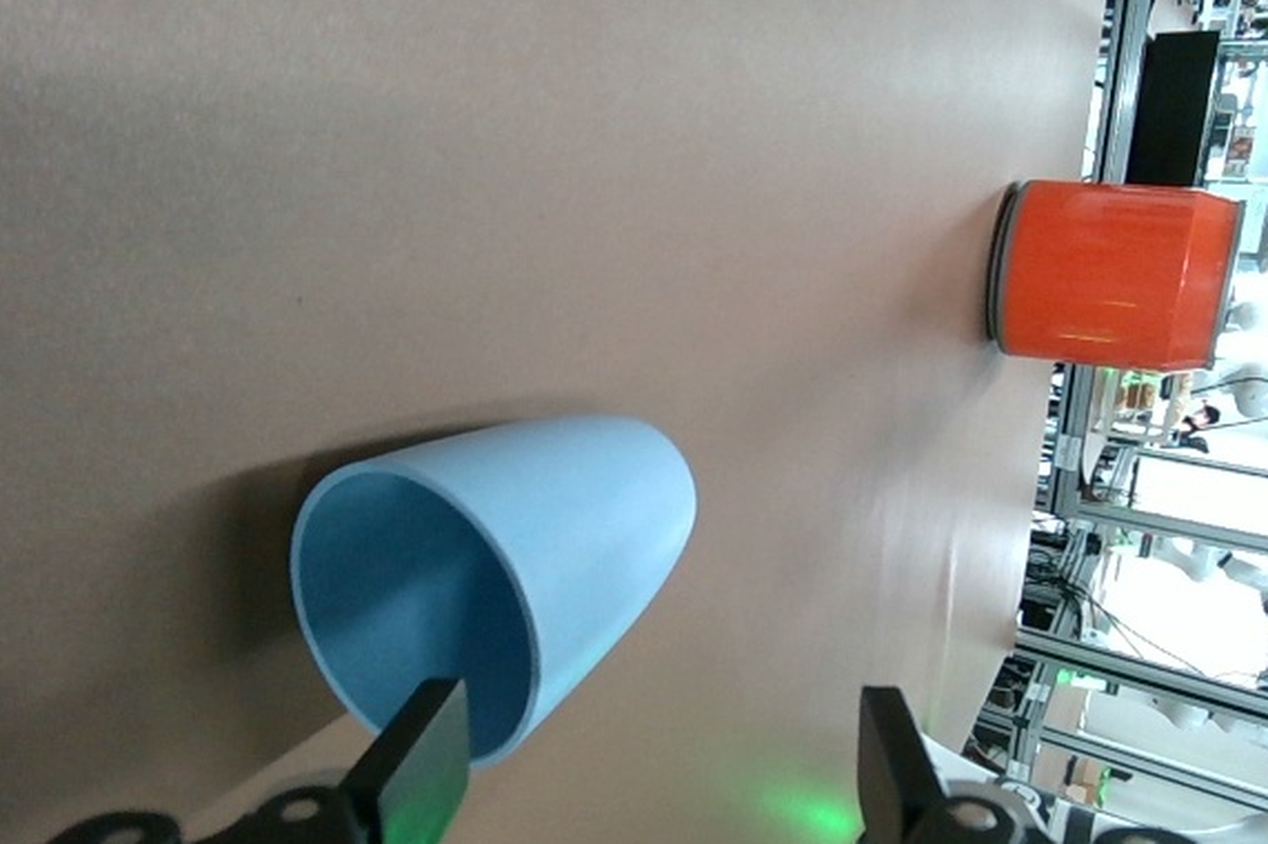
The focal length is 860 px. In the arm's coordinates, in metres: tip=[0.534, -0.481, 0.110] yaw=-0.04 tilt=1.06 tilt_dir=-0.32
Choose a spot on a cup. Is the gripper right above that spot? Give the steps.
Cup: pixel (456, 569)
Spot straight below the gripper: (308, 608)
Gap right in the image ≈ 0.046 m
Gap up in the image ≈ -0.011 m, ignoring height (the point only appears above the landing spot because of the viewpoint)
Image right, in the arm's axes = (cos(yaw), sin(yaw)) = (cos(-0.04), sin(-0.04)) = (0.999, -0.040)
Image up, in the arm's axes = (-sin(yaw), cos(yaw)) = (0.040, 0.999)
Move = gap right × image right + gap up × image up = 0.046 × (0.999, -0.040) + (-0.011) × (0.040, 0.999) = (0.046, -0.013) m
Goal = tip + move = (0.534, -0.481) + (0.046, -0.013) = (0.580, -0.494) m
Length of the move = √(0.046² + (-0.013)²) = 0.048 m
Lined up (within 0.02 m)? 0.048 ≥ 0.02, so no
